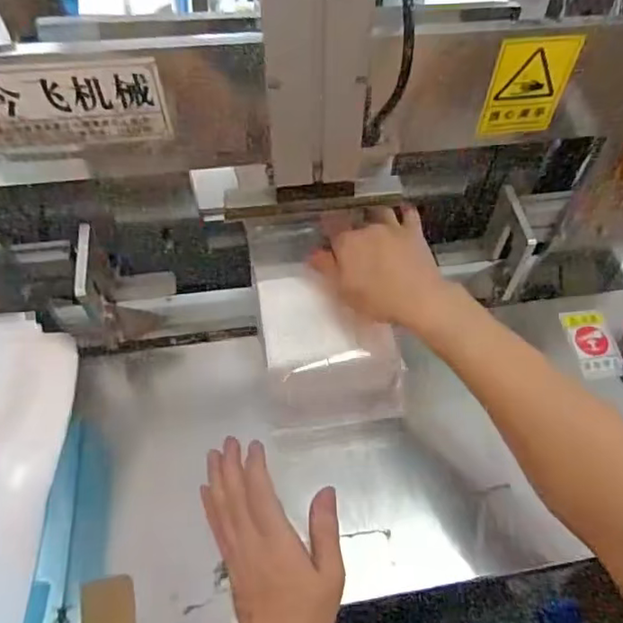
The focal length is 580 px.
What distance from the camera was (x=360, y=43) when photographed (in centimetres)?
34.1

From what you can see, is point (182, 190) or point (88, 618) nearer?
point (88, 618)

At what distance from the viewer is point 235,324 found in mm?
651

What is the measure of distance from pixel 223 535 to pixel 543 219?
1.393 feet

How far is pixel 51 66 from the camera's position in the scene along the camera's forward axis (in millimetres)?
361

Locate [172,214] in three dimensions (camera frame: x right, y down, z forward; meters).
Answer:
(-0.150, -0.107, 0.654)

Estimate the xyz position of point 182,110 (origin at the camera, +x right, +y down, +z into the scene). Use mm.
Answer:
(-132, -213, 629)

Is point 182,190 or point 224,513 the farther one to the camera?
point 182,190

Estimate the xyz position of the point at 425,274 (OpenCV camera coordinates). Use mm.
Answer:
(90, -28, 436)

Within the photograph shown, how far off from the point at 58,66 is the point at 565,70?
33.8 cm

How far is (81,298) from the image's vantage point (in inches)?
19.33

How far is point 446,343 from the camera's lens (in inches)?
15.93

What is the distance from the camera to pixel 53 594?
0.462m

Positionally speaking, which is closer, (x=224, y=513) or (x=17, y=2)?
(x=224, y=513)

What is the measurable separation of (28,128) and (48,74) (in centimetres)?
4.3

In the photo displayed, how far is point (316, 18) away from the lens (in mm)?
323

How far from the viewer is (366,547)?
0.486 m

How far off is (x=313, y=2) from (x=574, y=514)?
34.4 cm

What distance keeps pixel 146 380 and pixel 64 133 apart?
0.963ft

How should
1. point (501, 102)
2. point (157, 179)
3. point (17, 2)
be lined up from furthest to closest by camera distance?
point (17, 2)
point (157, 179)
point (501, 102)

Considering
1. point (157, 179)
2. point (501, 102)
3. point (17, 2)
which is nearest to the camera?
point (501, 102)

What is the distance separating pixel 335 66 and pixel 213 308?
358mm

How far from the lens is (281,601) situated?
420 millimetres
